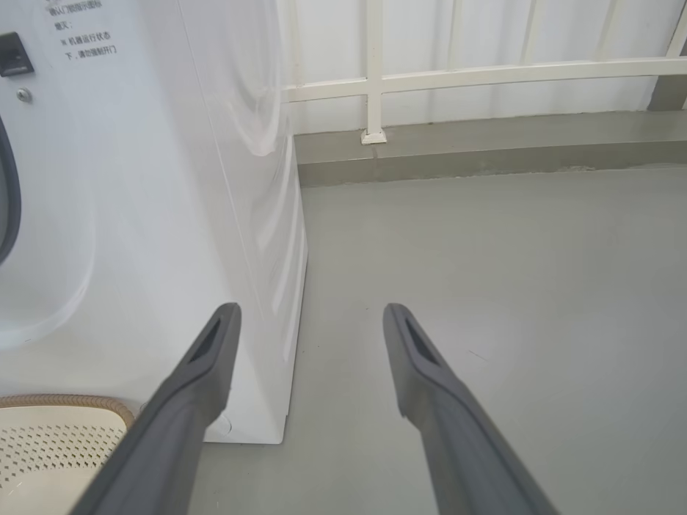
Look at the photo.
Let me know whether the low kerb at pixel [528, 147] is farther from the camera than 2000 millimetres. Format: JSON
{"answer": false}
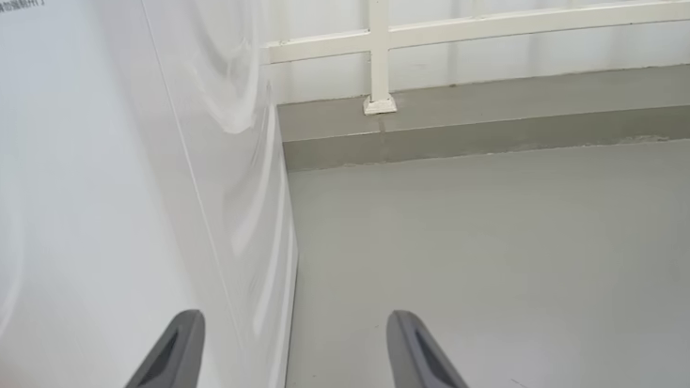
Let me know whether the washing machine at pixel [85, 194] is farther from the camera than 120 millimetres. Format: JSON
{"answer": true}
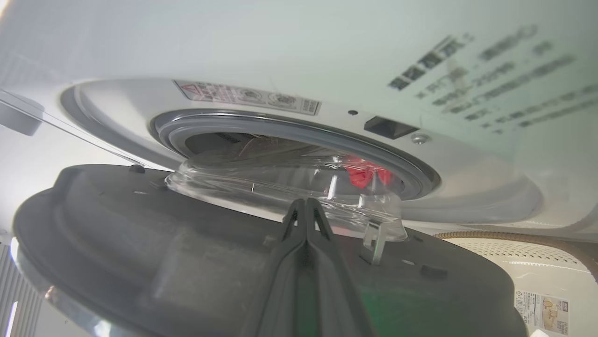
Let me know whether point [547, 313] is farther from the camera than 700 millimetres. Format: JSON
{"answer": false}
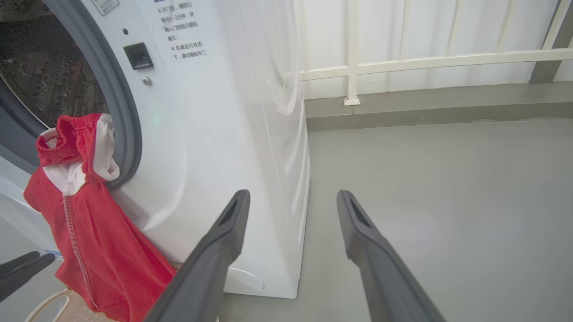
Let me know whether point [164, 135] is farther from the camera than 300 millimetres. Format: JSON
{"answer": false}
